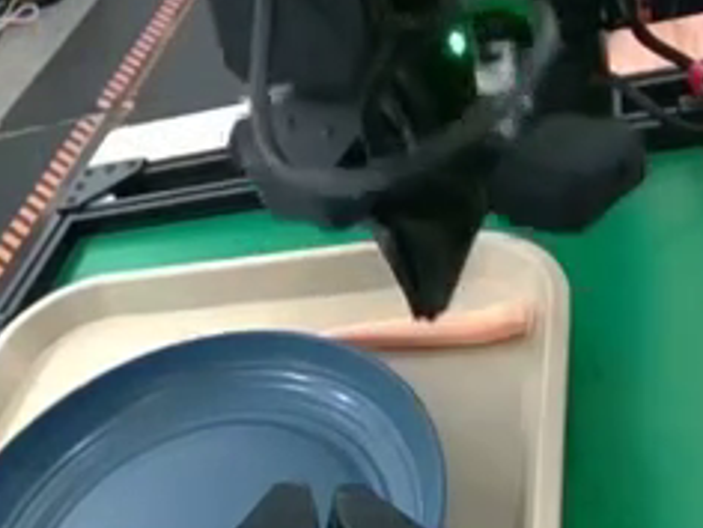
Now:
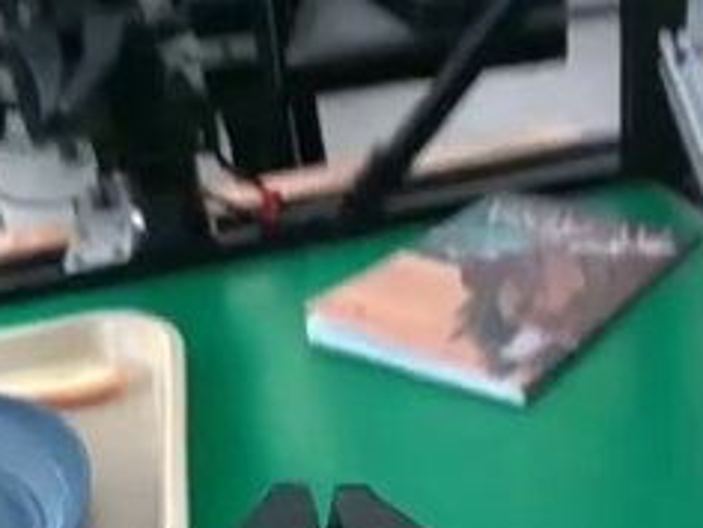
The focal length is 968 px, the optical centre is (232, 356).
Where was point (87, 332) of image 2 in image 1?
hidden
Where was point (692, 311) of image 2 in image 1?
out of view
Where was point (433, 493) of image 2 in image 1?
out of view
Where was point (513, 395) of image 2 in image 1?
out of view
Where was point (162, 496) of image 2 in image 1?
[531, 514]
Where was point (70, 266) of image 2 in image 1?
hidden
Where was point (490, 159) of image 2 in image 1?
out of view
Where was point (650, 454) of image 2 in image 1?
out of view
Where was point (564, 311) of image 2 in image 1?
out of view
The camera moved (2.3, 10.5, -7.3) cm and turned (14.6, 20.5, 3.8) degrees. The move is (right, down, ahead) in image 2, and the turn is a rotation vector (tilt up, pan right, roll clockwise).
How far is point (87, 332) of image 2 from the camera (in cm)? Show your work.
In image 1: hidden, so can't triangulate
Depth ≈ 66.5 cm
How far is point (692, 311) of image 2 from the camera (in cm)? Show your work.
In image 1: out of view, so can't triangulate
Depth ≈ 57.5 cm
